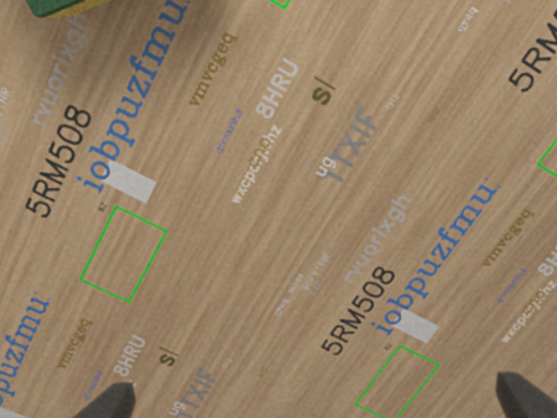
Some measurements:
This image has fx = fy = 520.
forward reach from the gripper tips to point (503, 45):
0.222 m
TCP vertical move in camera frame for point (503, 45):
Up
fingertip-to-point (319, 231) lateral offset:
Right 0.007 m
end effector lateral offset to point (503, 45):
Right 0.110 m
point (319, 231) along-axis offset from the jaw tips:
0.222 m
